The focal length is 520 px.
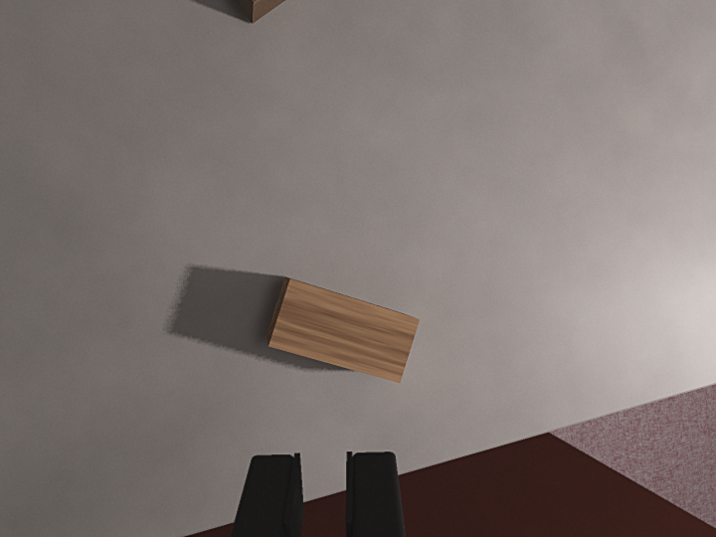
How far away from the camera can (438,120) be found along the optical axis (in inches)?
11.73

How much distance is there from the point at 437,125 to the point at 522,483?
537mm

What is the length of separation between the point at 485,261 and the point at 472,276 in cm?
1.3

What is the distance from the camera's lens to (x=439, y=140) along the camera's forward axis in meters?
0.298

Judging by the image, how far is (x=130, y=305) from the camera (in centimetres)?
26.4

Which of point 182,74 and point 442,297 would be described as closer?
point 182,74

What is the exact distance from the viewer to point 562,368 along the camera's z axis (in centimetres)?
32.0

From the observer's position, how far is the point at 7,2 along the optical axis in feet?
0.813

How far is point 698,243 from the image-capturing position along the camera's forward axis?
34.1 cm

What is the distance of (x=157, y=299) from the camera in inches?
10.50

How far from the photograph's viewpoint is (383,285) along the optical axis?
29.3 cm

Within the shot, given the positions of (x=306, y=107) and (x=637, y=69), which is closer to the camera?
(x=306, y=107)

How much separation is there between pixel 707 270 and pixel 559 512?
369 mm

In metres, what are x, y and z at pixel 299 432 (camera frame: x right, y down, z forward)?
(-0.032, 0.090, 0.285)

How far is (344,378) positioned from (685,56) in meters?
0.300

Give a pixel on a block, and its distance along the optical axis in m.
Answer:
(341,330), 0.260 m

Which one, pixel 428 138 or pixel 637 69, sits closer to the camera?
pixel 428 138

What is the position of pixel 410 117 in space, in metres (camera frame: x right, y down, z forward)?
(0.030, -0.086, 0.294)
